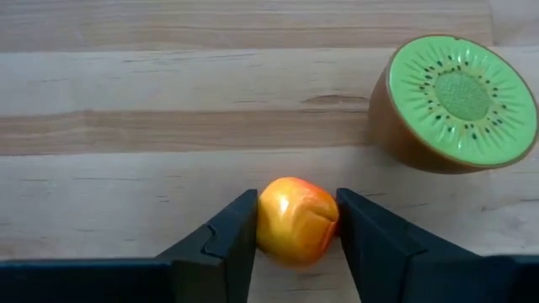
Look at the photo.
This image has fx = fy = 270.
[request] Bucketing x into two bins where bin 0 is the left half, which does the kiwi fall in, column 1 or column 0?
[reply] column 1
[request] If your eyes travel up the frame, which of the small round orange-yellow toy fruit at (298,209) or the kiwi is the final one they meet?
[reply] the kiwi
[request] Moving the center of a region of interest from the kiwi over to the small round orange-yellow toy fruit at (298,209), is the horizontal move to the left or right?
[reply] left
